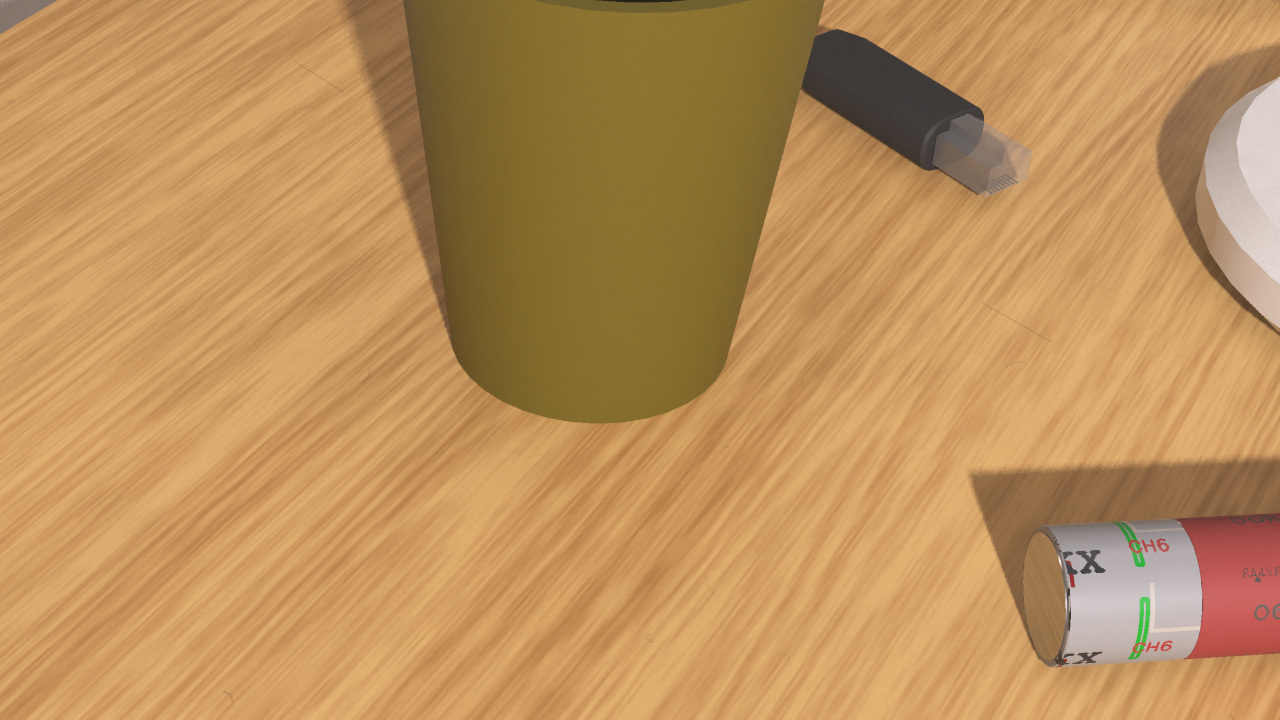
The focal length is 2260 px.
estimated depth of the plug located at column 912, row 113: 17 inches
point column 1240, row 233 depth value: 16 inches
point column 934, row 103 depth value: 17 inches
